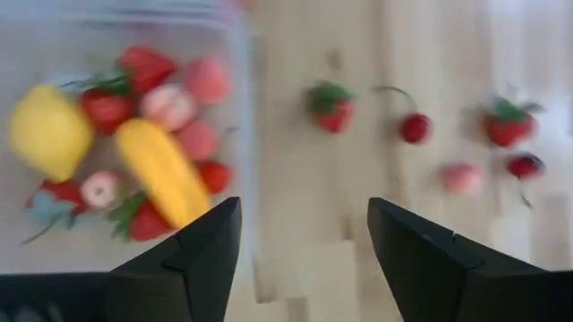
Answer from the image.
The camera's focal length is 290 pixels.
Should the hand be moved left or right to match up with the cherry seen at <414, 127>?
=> Easy: right.
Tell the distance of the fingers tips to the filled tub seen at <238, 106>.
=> roughly 14.7 cm
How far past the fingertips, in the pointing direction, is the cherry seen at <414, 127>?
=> Approx. 13.3 cm.
